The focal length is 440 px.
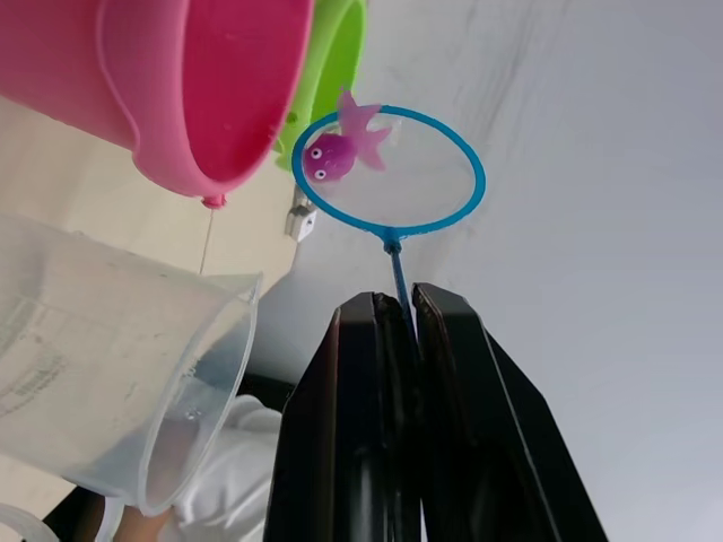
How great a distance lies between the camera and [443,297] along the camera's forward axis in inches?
3.23

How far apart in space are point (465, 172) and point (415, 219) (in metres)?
0.04

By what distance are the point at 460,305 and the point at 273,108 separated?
6.20 inches

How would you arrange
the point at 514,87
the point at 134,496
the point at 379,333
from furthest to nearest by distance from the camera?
1. the point at 514,87
2. the point at 134,496
3. the point at 379,333

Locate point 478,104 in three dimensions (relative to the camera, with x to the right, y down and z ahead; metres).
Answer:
(0.165, -0.232, 0.613)

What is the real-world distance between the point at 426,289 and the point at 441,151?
113 millimetres

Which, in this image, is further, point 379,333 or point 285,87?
point 285,87

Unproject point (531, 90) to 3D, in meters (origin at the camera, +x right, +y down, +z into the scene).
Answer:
(0.232, -0.244, 0.593)

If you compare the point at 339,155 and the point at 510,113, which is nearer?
the point at 339,155

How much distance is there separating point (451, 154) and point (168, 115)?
110 millimetres

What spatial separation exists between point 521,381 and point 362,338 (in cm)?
2.5

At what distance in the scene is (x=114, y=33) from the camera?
0.11 m

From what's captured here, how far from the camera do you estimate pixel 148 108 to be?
0.388 ft

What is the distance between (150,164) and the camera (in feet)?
0.46

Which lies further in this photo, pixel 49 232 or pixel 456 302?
pixel 49 232

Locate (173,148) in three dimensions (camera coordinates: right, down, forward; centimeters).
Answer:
(-5.5, -3.6, 13.0)

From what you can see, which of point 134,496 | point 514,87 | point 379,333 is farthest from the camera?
point 514,87

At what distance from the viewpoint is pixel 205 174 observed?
0.546 ft

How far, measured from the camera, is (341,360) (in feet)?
0.22

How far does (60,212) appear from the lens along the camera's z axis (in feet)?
0.72

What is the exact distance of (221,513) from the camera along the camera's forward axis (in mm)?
760

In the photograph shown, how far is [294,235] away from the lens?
71.1 cm

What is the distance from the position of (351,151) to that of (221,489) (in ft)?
2.50
